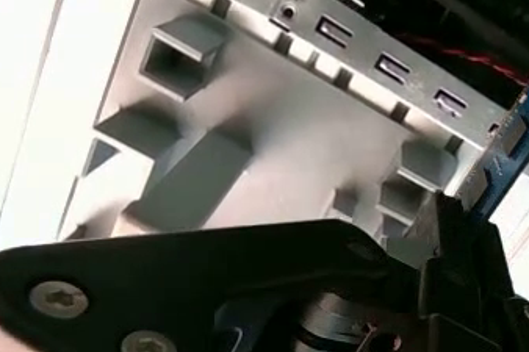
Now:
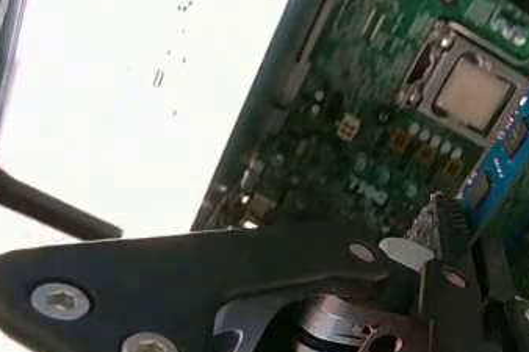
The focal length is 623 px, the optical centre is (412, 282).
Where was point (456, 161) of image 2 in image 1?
out of view
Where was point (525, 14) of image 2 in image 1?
out of view
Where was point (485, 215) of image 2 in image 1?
moved
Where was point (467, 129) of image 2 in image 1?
out of view
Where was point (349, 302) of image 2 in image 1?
moved
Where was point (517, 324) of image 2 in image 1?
on the gripper
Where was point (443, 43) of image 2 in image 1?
out of view
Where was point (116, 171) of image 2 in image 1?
out of view
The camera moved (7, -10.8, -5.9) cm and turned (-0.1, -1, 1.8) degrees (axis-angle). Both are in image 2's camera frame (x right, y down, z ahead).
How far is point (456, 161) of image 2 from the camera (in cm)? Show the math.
Same point in image 1: out of view, so can't triangulate
Depth ≈ 37.1 cm
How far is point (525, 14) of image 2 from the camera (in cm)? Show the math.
Same point in image 1: out of view, so can't triangulate
Depth ≈ 33.3 cm
